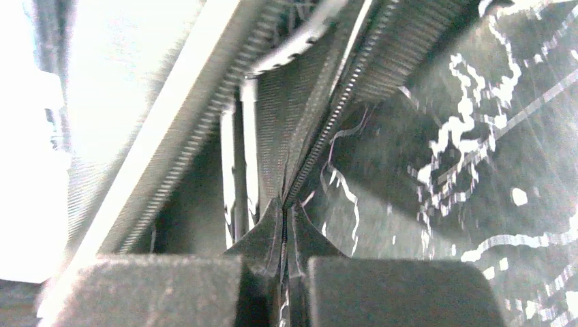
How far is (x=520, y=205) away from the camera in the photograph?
0.118 meters

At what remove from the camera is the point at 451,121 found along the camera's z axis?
0.124 m

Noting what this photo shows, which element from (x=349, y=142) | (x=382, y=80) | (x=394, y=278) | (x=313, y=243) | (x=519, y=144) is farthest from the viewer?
(x=349, y=142)

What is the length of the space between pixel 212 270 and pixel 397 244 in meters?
0.149

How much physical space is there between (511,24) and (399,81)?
1.69 inches

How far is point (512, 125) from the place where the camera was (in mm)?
111

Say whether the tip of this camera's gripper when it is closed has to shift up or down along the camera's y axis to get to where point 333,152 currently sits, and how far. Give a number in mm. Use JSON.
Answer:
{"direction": "up", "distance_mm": 28}

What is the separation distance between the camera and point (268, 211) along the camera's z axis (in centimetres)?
12.1

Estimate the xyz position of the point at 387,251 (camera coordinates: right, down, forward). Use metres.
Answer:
(0.056, 0.048, 0.167)

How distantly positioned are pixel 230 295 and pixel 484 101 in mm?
124

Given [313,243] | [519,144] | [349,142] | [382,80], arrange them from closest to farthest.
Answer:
[313,243] < [519,144] < [382,80] < [349,142]

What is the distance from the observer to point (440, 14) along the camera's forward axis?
4.43 inches

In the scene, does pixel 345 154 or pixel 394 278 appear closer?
pixel 394 278

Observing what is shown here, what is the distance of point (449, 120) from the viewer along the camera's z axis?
125 millimetres

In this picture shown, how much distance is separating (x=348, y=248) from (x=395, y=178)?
0.060m

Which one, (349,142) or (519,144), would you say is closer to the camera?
(519,144)

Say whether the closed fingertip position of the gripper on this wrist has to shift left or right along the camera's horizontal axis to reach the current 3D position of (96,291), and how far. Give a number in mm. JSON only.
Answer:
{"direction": "left", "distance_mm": 19}

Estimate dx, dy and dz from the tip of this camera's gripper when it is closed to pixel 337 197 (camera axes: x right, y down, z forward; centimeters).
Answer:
(3.0, -0.2, 2.7)

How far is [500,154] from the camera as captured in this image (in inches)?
4.60

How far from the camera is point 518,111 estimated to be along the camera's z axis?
0.109 m

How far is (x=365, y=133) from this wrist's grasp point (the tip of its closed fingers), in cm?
5.5

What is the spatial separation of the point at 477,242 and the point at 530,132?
54 mm

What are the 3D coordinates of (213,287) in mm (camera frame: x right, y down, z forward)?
(-8, 13, 32)

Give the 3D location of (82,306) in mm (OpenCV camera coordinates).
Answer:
(-22, 15, 30)

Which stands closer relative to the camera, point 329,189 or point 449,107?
point 449,107

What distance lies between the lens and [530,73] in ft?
0.339

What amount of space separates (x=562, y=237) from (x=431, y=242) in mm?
50
